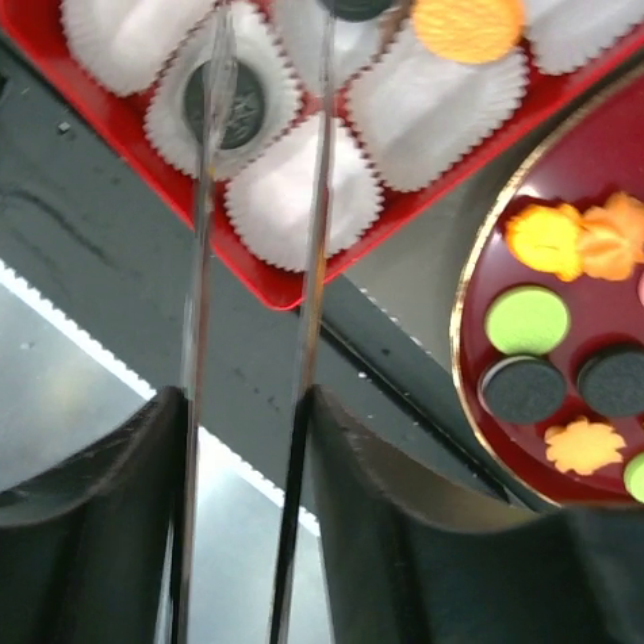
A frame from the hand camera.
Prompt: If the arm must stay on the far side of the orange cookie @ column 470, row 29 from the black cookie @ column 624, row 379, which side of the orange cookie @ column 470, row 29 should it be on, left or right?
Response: Left.

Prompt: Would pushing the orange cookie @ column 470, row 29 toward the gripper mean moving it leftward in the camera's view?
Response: Yes.

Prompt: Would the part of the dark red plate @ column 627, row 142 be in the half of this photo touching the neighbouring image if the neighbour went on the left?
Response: No.

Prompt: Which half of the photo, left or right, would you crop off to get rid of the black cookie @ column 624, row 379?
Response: Right.

